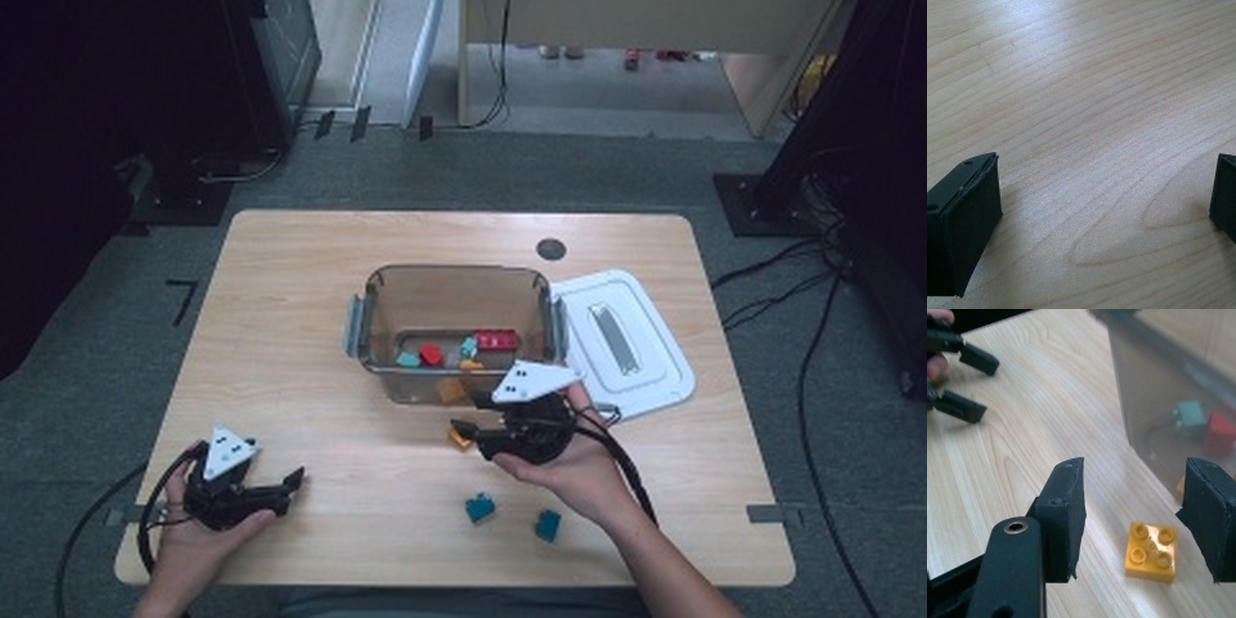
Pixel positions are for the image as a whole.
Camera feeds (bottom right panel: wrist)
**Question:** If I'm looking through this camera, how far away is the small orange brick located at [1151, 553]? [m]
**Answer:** 0.175 m

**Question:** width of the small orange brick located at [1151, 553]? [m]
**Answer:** 0.031 m

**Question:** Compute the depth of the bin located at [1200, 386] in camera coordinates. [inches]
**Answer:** 4.1 in

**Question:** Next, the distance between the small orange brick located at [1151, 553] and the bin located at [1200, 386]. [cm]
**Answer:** 11.1 cm

